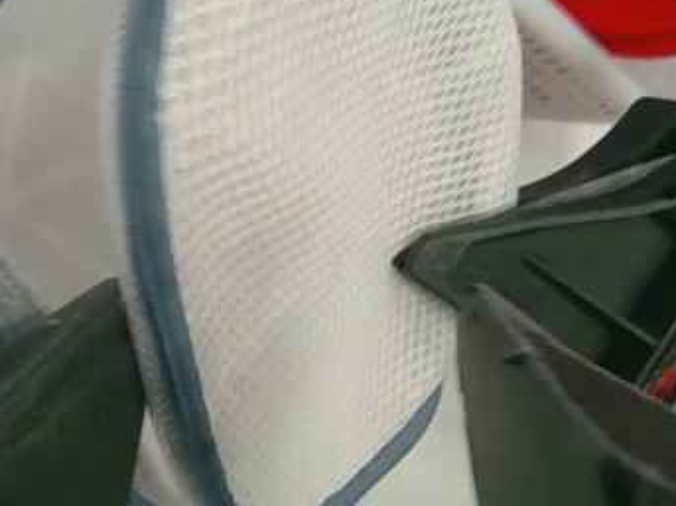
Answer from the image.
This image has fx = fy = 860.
Looking through the camera, the point at (635, 459) is about 3 in away.
Relative to the camera, the point at (270, 345) sits at a depth of 7 in.
Of the point at (537, 339) and the point at (645, 300), the one nearer the lens is the point at (537, 339).
Between the point at (379, 156) and the point at (170, 132), the lens is nearest to the point at (170, 132).
From where the picture was taken, the point at (515, 379) is about 4 in away.
A string stretched from the point at (170, 132) to the point at (379, 156) would measure 3 in.
